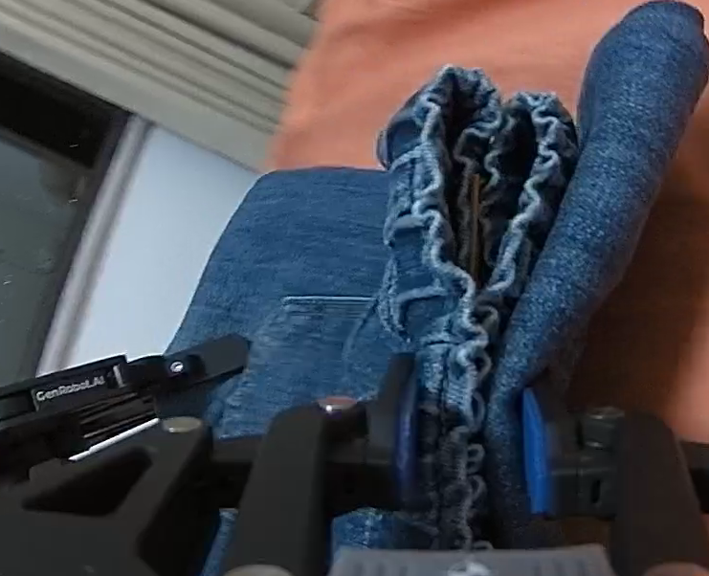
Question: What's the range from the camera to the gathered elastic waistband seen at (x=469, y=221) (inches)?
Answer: 5.7

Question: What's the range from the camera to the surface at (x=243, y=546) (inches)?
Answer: 2.7

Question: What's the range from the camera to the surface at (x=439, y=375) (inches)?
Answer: 5.1

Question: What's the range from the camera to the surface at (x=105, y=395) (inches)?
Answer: 11.8

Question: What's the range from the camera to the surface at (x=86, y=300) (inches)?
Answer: 53.9

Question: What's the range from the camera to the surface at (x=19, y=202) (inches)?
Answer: 64.6

